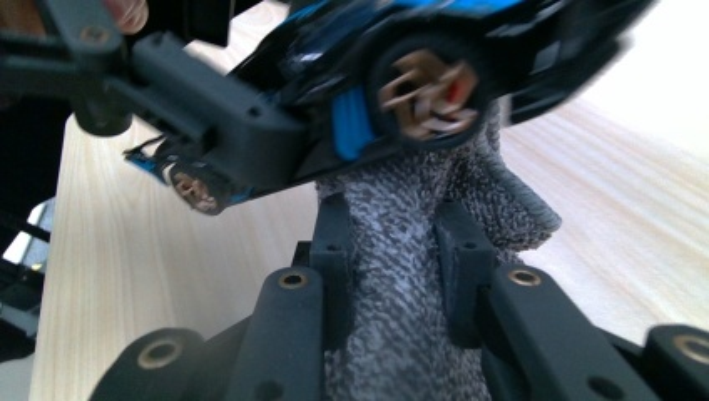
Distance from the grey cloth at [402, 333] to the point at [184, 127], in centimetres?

~6.4 centimetres

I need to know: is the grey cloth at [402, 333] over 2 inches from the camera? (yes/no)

Yes

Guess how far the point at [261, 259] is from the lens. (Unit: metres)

~0.199 metres

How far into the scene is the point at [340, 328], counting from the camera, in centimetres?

~7.2 centimetres

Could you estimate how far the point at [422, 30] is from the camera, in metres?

~0.061 metres

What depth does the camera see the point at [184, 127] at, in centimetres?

~8.0 centimetres

